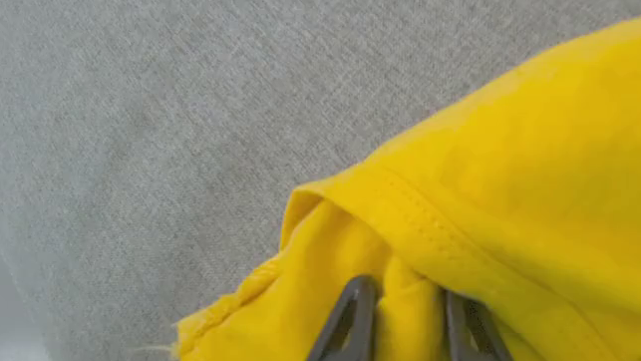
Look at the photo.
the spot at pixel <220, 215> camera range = 16.6 centimetres
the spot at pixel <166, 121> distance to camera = 19.0 centimetres
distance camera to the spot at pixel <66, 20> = 24.5 centimetres
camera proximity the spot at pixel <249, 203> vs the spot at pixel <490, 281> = The spot at pixel <490, 281>
